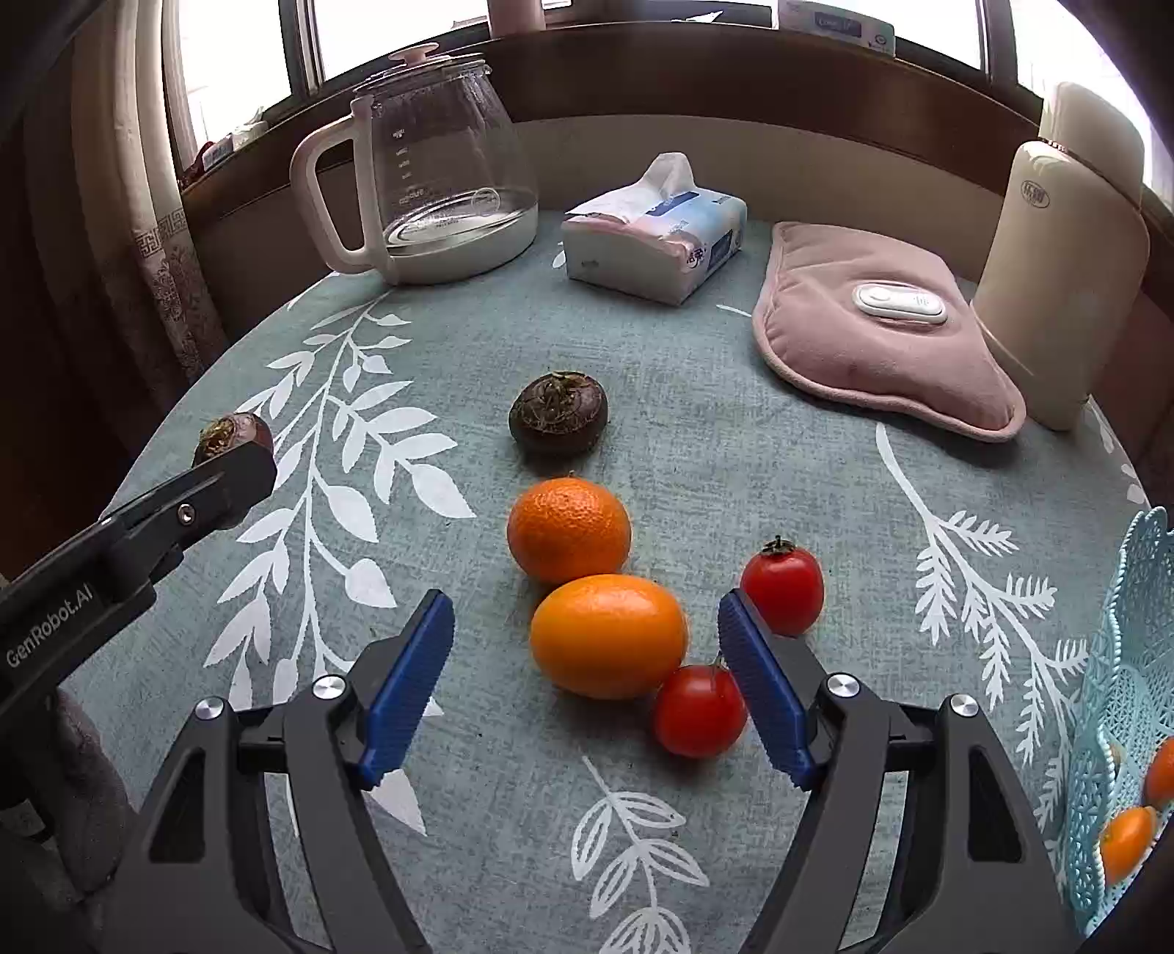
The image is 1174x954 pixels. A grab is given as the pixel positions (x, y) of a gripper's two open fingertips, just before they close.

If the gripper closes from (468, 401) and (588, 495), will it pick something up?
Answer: No

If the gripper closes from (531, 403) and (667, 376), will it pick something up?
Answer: No

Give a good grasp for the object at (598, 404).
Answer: [[486, 432], [632, 406]]

